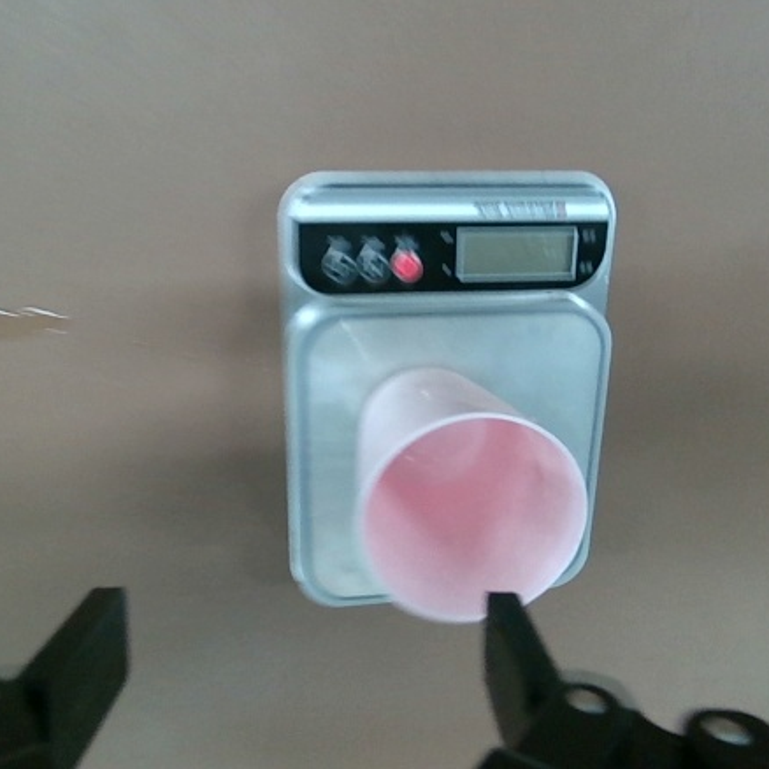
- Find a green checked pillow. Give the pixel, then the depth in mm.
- I can't spot any green checked pillow.
- What left-right shift would put the TCP in line with the cup located at (469, 503)?
- Looks like 65 millimetres to the right.
